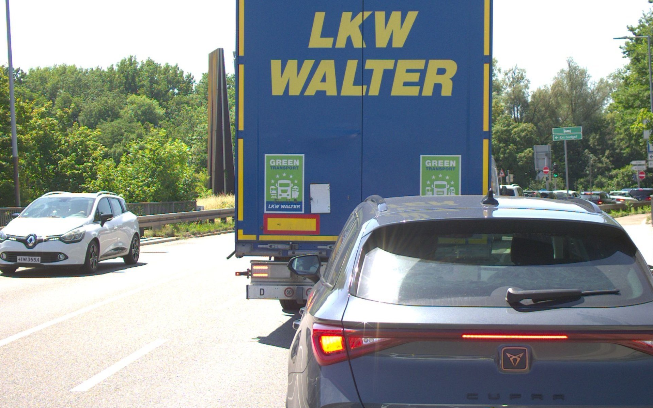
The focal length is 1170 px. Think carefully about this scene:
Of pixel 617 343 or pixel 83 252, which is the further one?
pixel 83 252

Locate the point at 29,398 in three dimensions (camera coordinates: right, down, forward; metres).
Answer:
(-2.13, 1.39, 8.39)

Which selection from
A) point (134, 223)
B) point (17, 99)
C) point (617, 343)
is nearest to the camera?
point (617, 343)

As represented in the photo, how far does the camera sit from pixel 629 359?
4216mm

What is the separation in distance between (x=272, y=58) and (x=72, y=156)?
3601 cm

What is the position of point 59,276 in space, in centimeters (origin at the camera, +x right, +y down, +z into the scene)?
(-470, 126, 2054)

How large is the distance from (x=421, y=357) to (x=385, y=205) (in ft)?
5.04

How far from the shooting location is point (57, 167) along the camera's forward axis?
46.9m

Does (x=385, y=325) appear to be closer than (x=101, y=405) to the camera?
Yes

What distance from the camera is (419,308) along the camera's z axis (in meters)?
4.34

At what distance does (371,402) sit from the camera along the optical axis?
13.8ft

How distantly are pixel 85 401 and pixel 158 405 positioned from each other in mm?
551

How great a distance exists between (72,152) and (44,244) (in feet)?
88.2

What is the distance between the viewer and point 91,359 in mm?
10232

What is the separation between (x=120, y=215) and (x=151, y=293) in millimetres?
5361

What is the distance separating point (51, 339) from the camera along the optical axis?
461 inches

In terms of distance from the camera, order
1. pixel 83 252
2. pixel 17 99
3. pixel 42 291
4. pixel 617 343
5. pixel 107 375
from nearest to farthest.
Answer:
pixel 617 343 < pixel 107 375 < pixel 42 291 < pixel 83 252 < pixel 17 99

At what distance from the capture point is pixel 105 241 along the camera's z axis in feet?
69.1

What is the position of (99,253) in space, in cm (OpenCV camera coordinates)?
(-405, 87, 2084)

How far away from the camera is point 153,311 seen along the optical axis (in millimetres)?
14283

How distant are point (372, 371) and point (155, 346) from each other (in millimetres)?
7162

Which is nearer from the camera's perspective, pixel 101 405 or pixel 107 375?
pixel 101 405

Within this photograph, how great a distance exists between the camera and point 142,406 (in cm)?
803
